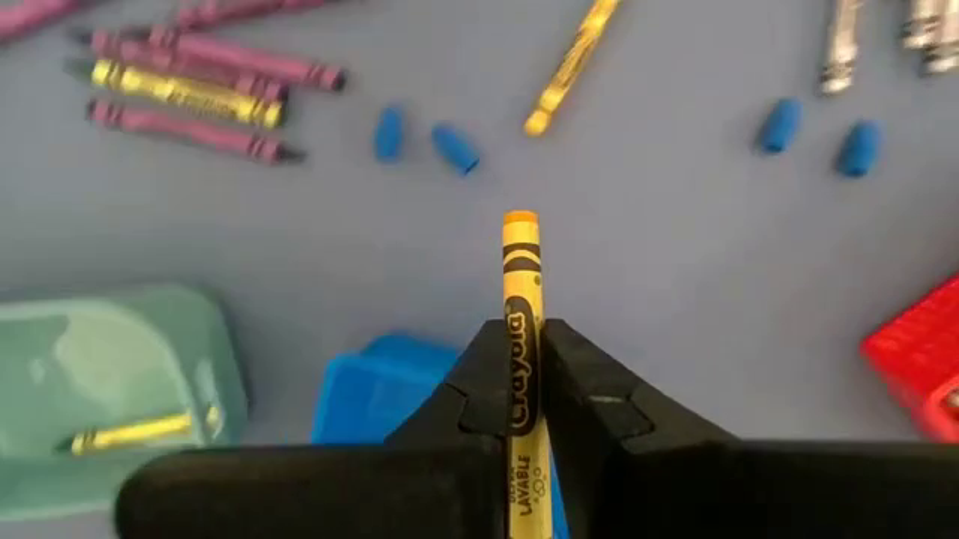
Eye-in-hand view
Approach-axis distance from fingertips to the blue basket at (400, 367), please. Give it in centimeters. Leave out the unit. 6.6
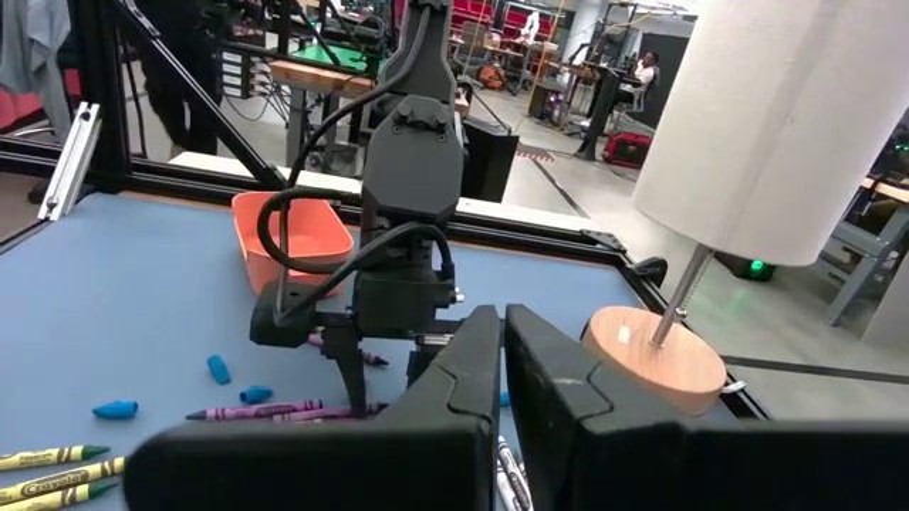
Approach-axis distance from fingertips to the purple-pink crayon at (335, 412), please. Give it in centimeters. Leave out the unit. 19.0
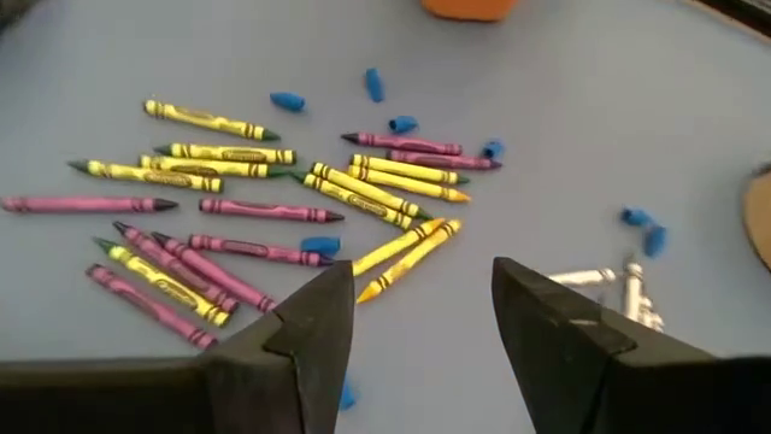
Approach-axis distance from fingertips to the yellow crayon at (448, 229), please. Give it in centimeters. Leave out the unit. 15.9
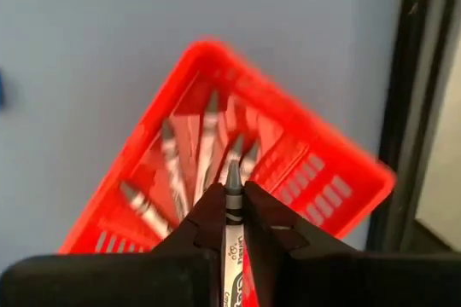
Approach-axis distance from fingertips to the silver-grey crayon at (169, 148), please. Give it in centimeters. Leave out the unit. 5.6
